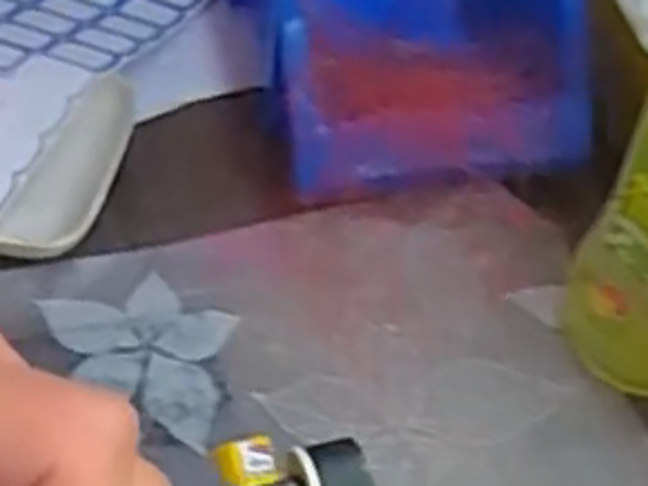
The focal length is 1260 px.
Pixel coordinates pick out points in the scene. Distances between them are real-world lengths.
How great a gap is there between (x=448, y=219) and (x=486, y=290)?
3.2 cm

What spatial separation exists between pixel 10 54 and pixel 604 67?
23.9 cm

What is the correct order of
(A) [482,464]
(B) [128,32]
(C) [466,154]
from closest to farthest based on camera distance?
(A) [482,464], (C) [466,154], (B) [128,32]

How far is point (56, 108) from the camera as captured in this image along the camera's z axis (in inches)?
19.76

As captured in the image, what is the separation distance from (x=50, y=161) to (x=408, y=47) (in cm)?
15.0

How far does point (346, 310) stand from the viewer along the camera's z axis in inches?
19.04

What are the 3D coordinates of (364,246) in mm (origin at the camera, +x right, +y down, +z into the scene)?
(16, 1, 493)

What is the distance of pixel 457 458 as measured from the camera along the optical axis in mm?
448

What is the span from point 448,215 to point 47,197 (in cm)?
15.6

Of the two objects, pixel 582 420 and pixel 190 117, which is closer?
pixel 582 420

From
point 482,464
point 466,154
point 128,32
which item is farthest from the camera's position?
point 128,32

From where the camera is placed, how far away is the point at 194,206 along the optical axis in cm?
50.3

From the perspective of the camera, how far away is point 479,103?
19.88 inches

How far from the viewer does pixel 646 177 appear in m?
0.408

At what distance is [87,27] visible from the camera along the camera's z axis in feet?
1.807

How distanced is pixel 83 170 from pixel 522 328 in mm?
180

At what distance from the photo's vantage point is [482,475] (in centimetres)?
44.2

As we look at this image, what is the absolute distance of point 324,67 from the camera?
1.682ft

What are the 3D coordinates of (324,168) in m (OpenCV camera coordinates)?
(0.000, -0.029, 0.485)

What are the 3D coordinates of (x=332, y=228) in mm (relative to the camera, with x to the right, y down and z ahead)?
(4, -6, 494)

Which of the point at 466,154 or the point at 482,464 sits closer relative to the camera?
the point at 482,464
